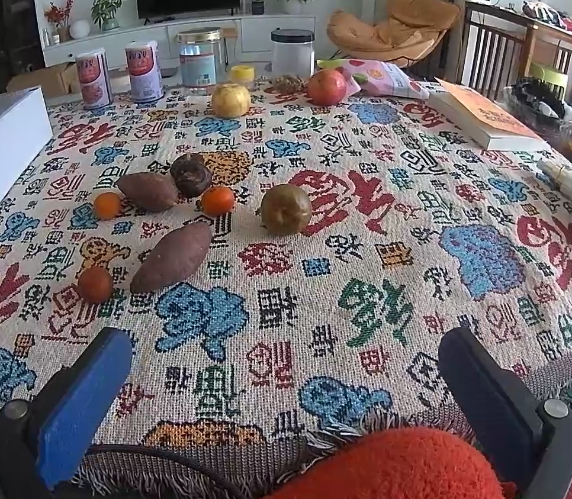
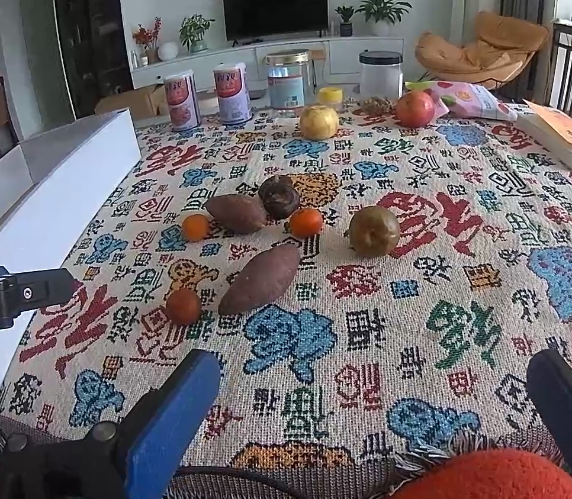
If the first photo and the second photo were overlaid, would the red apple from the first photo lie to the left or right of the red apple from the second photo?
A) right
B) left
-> B) left
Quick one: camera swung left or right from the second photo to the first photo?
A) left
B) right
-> B) right
